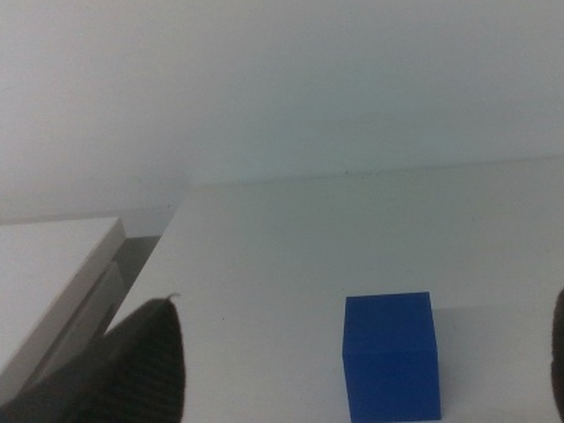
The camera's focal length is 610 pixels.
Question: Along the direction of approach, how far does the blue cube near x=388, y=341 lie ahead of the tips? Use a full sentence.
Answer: The gripper's remaining advance to be level with the blue cube near x=388, y=341 is 16.4 centimetres.

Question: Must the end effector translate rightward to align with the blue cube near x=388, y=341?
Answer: yes

